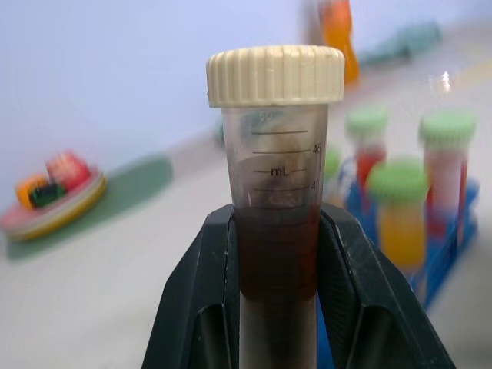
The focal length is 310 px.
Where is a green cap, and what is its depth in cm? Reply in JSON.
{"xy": [397, 182], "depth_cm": 16.8}
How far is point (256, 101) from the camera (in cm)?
6.7
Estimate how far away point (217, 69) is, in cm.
7.0
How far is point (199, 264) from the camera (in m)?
0.067
